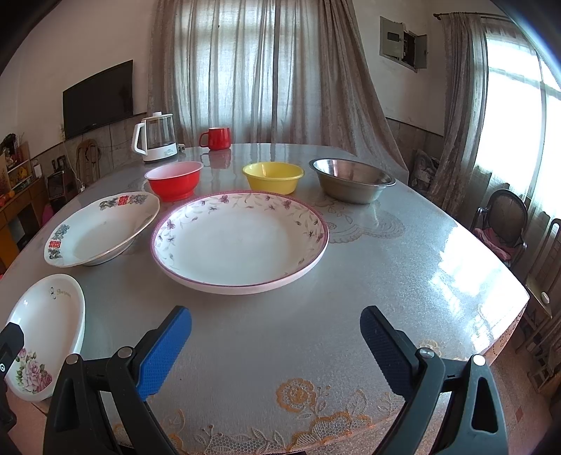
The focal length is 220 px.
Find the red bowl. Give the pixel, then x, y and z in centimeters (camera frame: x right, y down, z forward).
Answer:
[173,180], at (-17.4, -11.1, 33.3)

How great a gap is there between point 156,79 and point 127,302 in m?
2.084

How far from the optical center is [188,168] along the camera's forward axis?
403 millimetres

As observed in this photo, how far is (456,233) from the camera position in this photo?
0.323 metres

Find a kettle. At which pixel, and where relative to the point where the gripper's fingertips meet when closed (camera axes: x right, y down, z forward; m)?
(153, 142), offset (-0.419, -0.393, 0.474)

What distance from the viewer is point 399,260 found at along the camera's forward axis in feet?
0.813

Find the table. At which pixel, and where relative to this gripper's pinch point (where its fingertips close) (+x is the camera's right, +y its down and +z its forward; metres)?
(404,265), offset (0.164, -0.010, 0.111)

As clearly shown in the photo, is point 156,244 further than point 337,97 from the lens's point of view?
No

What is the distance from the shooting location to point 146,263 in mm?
224

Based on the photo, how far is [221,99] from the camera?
1.505 m

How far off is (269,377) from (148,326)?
0.369 ft

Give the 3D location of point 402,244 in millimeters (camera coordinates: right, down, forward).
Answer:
(188, -1, 279)

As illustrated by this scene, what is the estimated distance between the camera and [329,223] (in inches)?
12.44

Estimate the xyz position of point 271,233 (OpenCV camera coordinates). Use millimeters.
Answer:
(-4, -15, 279)

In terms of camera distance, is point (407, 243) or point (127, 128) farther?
point (127, 128)

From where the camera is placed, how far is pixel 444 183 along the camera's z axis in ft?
5.470

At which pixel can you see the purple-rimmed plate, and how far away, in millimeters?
(240,240), 264 millimeters

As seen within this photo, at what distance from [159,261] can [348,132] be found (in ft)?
6.089

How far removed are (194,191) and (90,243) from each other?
0.741 ft

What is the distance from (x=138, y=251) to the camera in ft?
0.787

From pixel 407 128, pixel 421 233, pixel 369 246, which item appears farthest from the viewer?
pixel 407 128
